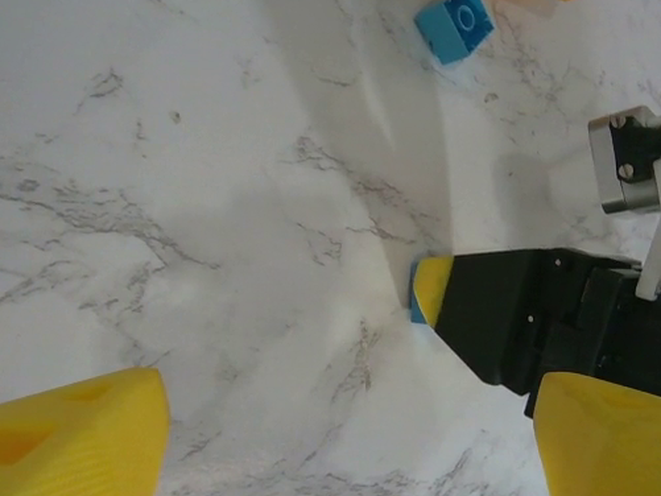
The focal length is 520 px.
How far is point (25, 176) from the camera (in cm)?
16.7
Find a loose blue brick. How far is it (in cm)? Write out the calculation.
Pixel: (453, 21)
Opposite edges: (425, 42), (486, 7)
Size in the image = √((486 - 425)² + (42 - 7)²) = 70 px
Physical size ≈ 4.0 cm
Depth = focal length · physical size / size in the image = 520 · 4.0 / 70 = 29.7 cm
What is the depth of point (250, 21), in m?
0.22
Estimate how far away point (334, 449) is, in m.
0.24
